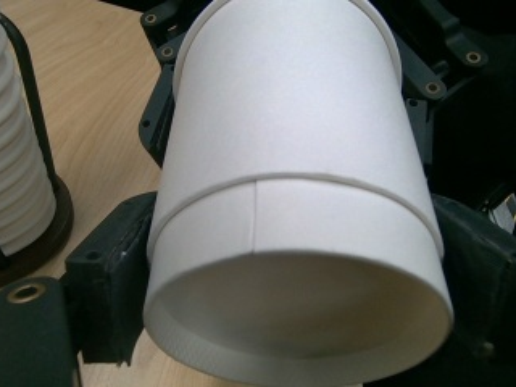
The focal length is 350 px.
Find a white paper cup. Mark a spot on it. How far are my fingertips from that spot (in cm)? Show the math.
Where the fingertips would meet: at (278, 216), depth ≈ 11.4 cm
White paper cup: at (299, 299), depth ≈ 7.1 cm
Ahead = object depth - fingertip depth = 7.1 - 11.4 = -4.3 cm
Right of the fingertips ≈ 0.1 cm
Down from the fingertips ≈ 1.4 cm
Distance = sqrt(ahead^2 + right^2 + down^2) = sqrt((-4.3)^2 + 0.1^2 + 1.4^2) = 4.5 cm
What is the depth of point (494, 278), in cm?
6.5
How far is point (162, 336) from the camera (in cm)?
7.5
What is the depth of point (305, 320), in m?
0.076
